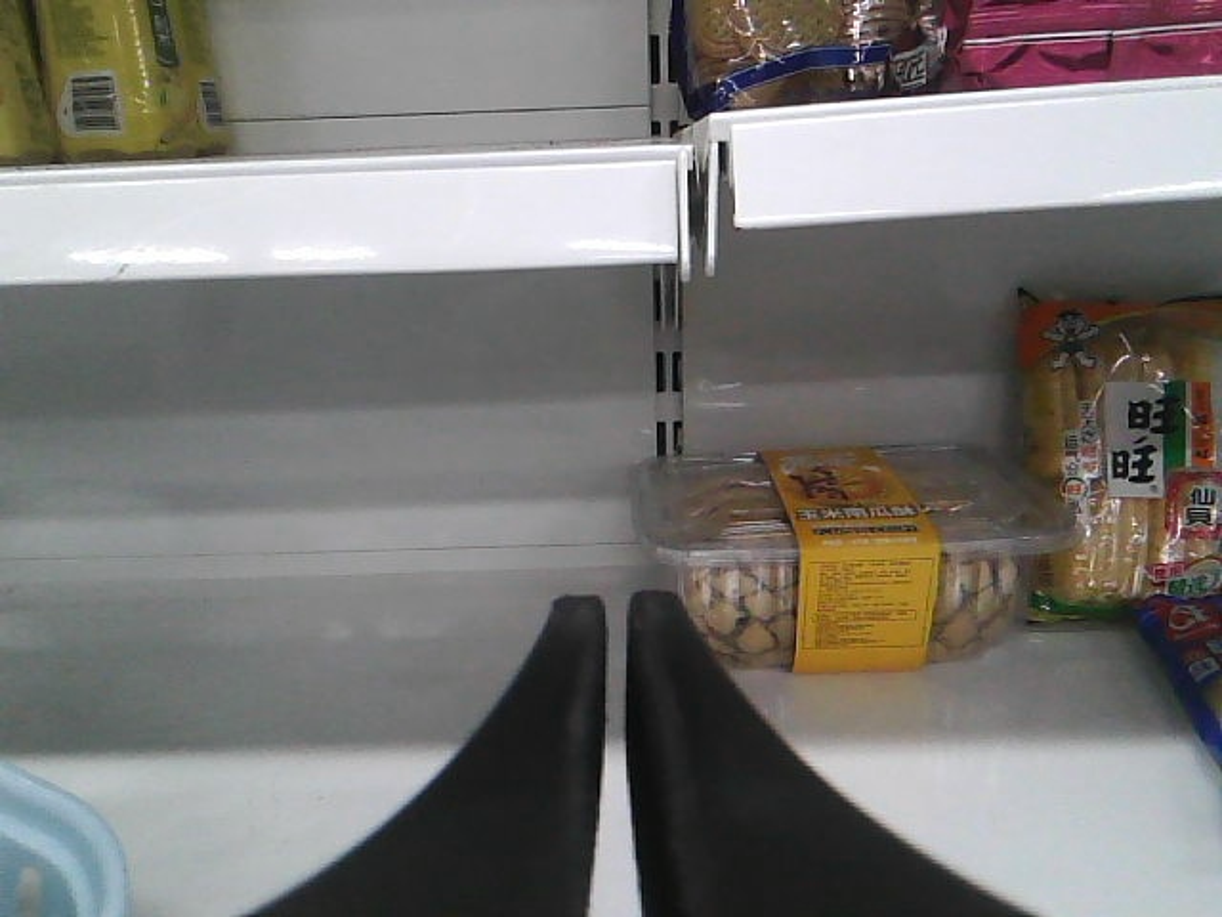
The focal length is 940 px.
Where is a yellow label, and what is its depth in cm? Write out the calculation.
Position in the image: (867, 539)
Edges: (800, 565), (940, 544)
Apparent span = sqrt((940 - 800)**2 + (565 - 544)**2) = 142 px
True span ~ 7.3 cm
Distance = focal length * true span / apparent span = 940 * 7.3 / 142 = 48.3 cm
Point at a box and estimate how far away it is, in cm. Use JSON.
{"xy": [711, 514], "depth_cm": 55.1}
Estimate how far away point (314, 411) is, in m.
0.66
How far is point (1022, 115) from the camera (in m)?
0.25
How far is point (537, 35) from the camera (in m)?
0.58
